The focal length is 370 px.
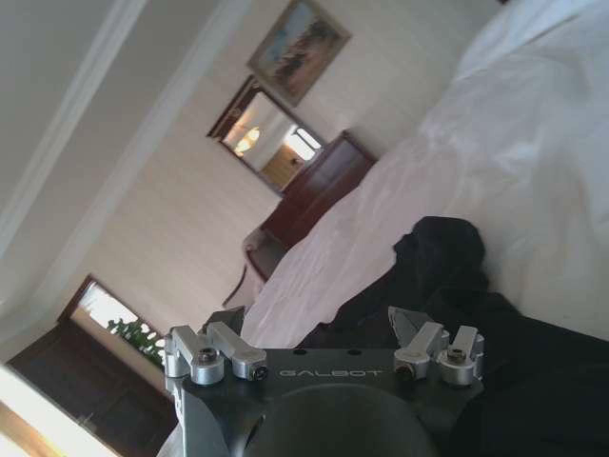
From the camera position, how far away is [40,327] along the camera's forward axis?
184.20 inches

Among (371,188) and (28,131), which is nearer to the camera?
(371,188)

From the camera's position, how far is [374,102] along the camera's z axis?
11.319 ft

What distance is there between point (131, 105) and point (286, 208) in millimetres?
1718

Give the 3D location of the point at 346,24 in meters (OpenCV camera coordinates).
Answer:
(0.410, -1.846, 3.311)

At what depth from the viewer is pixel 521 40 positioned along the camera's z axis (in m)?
0.882

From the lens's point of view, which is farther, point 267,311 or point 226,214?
point 226,214

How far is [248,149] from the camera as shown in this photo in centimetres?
373.1

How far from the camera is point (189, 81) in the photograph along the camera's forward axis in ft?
12.065

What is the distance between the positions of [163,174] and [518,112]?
12.933 feet

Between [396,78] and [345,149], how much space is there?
2.856 feet

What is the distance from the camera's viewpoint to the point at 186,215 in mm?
4094

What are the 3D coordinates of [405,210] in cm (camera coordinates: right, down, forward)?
(18.0, -3.4, 64.1)

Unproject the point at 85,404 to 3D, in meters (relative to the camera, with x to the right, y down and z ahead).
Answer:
(-2.514, 2.020, 4.302)

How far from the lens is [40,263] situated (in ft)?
13.752

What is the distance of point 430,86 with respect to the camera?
3329mm

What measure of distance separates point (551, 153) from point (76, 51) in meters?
3.103

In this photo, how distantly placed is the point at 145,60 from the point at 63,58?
0.695 meters

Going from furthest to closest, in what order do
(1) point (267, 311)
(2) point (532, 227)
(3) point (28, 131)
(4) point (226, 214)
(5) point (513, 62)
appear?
(4) point (226, 214), (3) point (28, 131), (1) point (267, 311), (5) point (513, 62), (2) point (532, 227)

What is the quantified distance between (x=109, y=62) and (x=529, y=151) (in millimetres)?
3115

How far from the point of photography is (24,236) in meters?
3.526

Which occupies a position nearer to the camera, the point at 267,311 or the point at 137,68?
the point at 267,311

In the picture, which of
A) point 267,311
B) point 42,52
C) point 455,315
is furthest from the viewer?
point 42,52
